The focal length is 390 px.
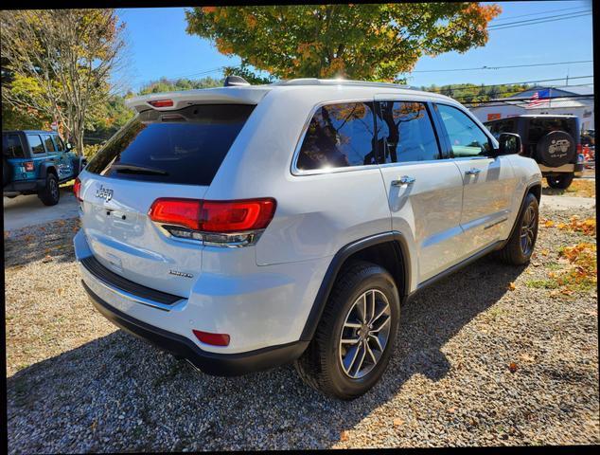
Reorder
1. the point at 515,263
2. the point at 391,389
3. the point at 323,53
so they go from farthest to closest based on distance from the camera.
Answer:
the point at 323,53 → the point at 515,263 → the point at 391,389

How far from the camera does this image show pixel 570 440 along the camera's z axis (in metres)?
2.18

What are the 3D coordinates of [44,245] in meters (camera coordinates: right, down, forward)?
(-4.08, 0.29, 6.18)

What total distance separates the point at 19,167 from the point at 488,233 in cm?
1051

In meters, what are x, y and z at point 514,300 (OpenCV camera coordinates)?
(2.06, 0.69, 3.71)

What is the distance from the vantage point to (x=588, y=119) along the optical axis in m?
36.8

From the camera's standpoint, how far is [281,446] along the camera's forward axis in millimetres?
2129

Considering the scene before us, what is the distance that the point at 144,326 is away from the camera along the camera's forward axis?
2.05m

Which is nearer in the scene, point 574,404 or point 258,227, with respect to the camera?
point 258,227

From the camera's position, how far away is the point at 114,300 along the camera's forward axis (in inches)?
87.4

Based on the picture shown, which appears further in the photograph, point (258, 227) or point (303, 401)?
point (303, 401)

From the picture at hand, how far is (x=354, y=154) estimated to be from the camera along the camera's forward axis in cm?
233

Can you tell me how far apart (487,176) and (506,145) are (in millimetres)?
637

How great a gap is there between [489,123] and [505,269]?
9802 millimetres

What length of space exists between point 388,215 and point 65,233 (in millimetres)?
6559

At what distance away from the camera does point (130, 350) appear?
3.00m

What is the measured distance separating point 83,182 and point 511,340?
3.34 meters

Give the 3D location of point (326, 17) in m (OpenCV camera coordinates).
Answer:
(0.50, -3.91, 7.22)

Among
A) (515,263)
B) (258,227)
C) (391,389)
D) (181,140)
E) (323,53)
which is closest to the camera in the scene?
(258,227)

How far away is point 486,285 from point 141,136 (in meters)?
3.57

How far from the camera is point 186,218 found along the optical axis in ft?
5.91

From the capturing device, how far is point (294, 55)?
803cm

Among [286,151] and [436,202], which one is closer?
[286,151]
